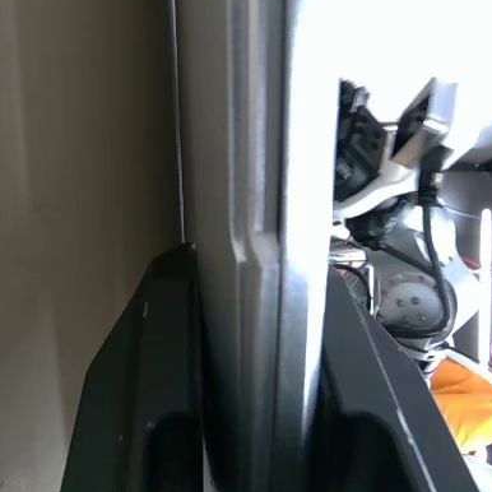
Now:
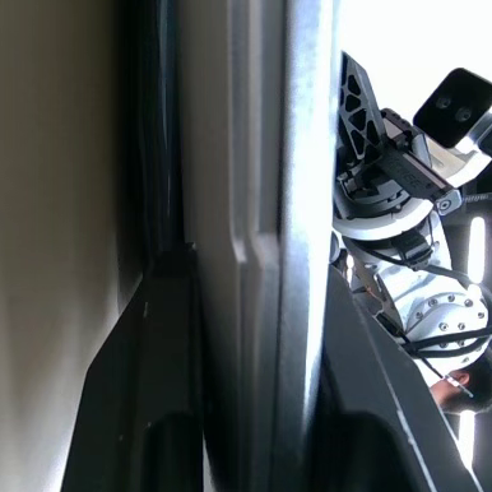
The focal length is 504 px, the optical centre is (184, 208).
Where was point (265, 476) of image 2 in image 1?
on the gripper
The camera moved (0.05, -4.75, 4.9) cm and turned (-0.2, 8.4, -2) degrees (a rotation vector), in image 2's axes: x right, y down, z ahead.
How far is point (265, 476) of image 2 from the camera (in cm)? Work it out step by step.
In image 1: it moves with the camera, so can't triangulate
Depth by eye ~ 6.3 cm
